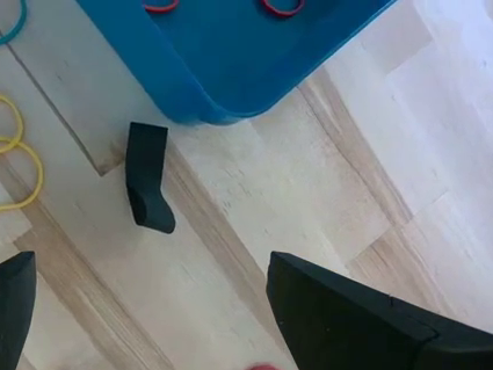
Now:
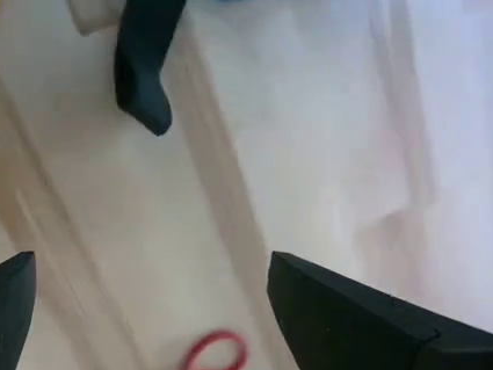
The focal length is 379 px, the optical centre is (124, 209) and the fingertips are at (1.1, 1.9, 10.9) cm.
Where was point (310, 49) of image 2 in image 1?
[272, 143]
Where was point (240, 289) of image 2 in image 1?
[265, 331]
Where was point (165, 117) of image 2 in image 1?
[170, 220]
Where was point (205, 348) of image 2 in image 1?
out of view
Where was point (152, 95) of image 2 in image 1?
[156, 208]
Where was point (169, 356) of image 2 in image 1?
out of view
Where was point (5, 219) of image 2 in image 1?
[74, 312]
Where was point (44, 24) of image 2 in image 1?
[75, 176]
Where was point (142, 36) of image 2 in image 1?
[140, 167]
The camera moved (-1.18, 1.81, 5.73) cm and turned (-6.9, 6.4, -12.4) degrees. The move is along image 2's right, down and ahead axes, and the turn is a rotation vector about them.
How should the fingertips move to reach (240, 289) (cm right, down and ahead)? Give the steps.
In image 1: (265, 331)
Lens distortion: small
With the camera's turn undone = (265, 331) rotated by (6.9, -6.4, 12.4) degrees = (192, 301)
Disparity in x = 192 − 240 = -48 px
Pixels from centre = 192 − 124 = 68 px
Depth = (focal length × move right − pixels from centre × move ahead) / disparity = (379 × (-1.18) − 68 × 5.73) / (-48) = (-447.22 − 389.64) / (-48) = -836.86 / (-48) = 17.4 cm
Right of the camera = (x − centre x) × depth / focal length = (240 − 124) × 17.4 / 379 = 5.3 cm
Down from the camera = (y − centre y) × depth / focal length = (289 − 209) × 17.4 / 379 = 3.7 cm
Offset = (right, down, depth) − fingertips = (5.3, 3.7, 17.4) − (1.1, 1.9, 10.9) = (4.2, 1.8, 6.5) cm
Is that point where the fingertips would close? no
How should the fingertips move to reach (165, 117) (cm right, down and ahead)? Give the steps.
In image 1: (170, 220)
Lens distortion: small
With the camera's turn undone = (170, 220) rotated by (6.9, -6.4, 12.4) degrees = (129, 180)
Disparity in y = 180 − 117 = 63 px
Pixels from centre = 180 − 209 = -29 px
Depth = (focal length × move down − pixels from centre × move ahead) / disparity = (379 × 1.81 − (-29) × 5.73) / 63 = (685.99 − (-166.17)) / 63 = 852.16 / 63 = 13.5 cm
Right of the camera = (x − centre x) × depth / focal length = (165 − 124) × 13.5 / 379 = 1.5 cm
Down from the camera = (y − centre y) × depth / focal length = (117 − 209) × 13.5 / 379 = -3.3 cm
Offset = (right, down, depth) − fingertips = (1.5, -3.3, 13.5) − (1.1, 1.9, 10.9) = (0.4, -5.2, 2.6) cm
Is that point where the fingertips would close? no
